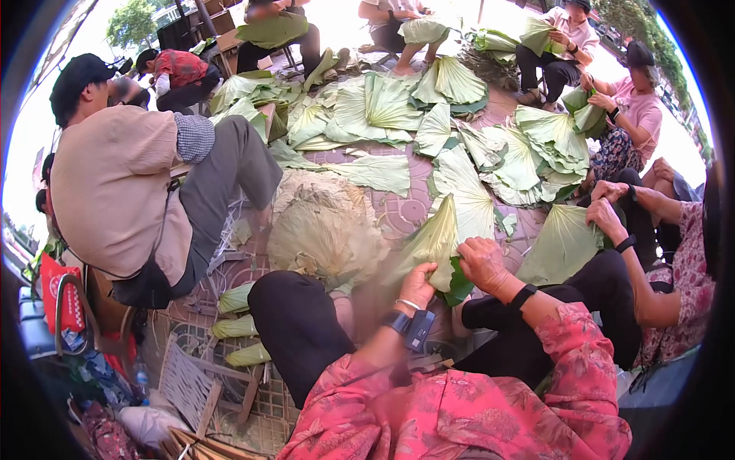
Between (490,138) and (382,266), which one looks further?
(490,138)

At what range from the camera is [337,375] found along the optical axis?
29.6 cm

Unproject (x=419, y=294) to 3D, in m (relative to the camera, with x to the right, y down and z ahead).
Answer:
(0.105, 0.135, 0.410)

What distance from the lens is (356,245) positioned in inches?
30.04

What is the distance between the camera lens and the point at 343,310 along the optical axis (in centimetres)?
62.1

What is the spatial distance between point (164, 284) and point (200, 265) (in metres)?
0.12

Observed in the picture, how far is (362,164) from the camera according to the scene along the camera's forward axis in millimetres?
972

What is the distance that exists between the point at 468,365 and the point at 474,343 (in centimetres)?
9.2

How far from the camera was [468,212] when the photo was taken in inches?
32.15

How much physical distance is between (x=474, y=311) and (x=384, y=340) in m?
0.38

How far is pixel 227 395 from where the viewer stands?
55.7 cm

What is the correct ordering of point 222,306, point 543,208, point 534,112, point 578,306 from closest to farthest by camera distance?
point 578,306 < point 222,306 < point 543,208 < point 534,112

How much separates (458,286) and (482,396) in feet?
1.27

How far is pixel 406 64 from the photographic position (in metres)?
1.20

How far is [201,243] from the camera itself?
0.50 m

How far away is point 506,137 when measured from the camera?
920 mm

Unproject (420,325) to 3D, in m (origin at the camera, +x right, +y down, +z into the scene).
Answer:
(0.093, 0.165, 0.339)

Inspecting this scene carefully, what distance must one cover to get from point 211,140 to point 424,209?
0.73m

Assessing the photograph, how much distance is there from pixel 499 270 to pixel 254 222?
89.2 cm

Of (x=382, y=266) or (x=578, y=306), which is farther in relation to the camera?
(x=382, y=266)

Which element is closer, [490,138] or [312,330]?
[312,330]

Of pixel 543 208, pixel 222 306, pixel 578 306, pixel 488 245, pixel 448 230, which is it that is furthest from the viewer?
pixel 543 208

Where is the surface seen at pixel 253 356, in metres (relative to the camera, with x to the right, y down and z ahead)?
(-0.332, 0.414, 0.581)
